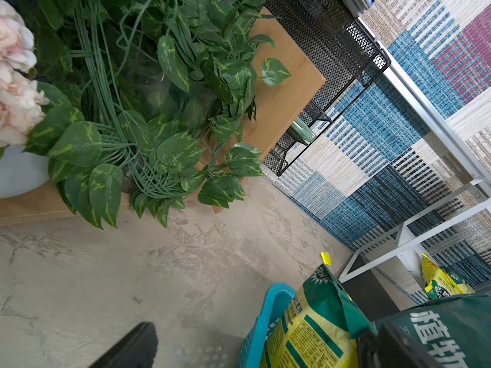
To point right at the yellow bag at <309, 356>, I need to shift 1 inch to the right and 5 inches down.
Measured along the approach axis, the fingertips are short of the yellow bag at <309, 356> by 3 inches.
